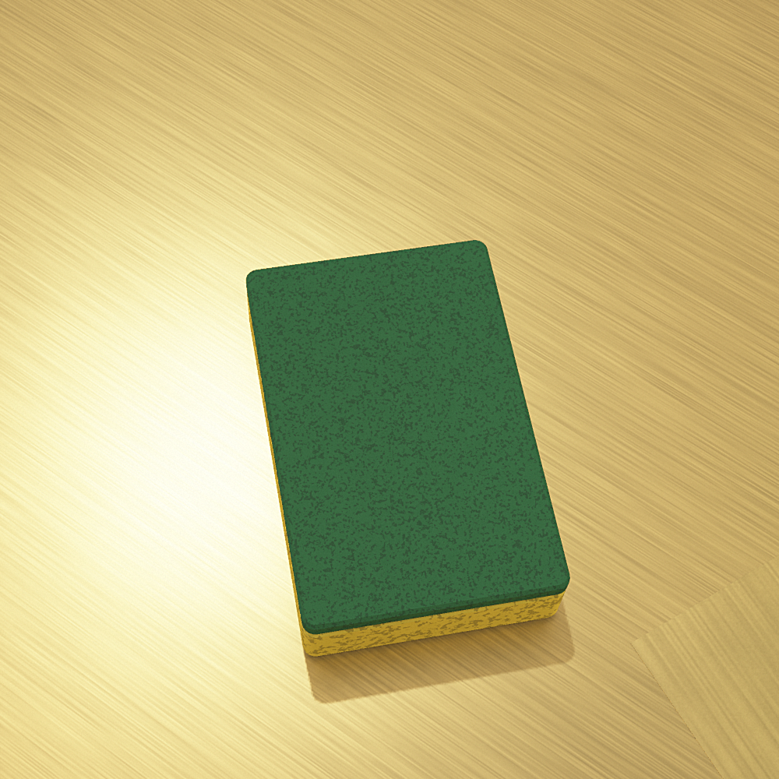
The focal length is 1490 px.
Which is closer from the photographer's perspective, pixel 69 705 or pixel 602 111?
pixel 69 705

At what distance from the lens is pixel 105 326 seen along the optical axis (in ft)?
1.526

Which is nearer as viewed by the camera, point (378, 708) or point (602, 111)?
point (378, 708)

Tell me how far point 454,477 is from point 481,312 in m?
0.054

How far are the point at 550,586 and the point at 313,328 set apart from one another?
102 millimetres

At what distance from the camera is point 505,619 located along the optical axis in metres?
0.420

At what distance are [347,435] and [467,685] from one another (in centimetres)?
7.8

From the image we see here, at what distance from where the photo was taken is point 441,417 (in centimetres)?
42.6

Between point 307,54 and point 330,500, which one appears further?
point 307,54

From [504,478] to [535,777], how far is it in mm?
82

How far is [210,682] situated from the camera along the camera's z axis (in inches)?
16.34

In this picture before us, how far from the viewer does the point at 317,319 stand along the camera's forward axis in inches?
17.27

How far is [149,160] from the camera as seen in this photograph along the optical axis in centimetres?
49.5

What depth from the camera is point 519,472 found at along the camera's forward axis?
41.9 cm

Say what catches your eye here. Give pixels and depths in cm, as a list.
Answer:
- sponge (402,449): 42.1 cm

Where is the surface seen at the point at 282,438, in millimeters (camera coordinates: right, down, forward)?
(-30, 14, 421)

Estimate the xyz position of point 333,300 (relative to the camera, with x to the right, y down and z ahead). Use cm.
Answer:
(-1.7, -2.6, 44.2)

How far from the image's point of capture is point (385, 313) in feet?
1.446
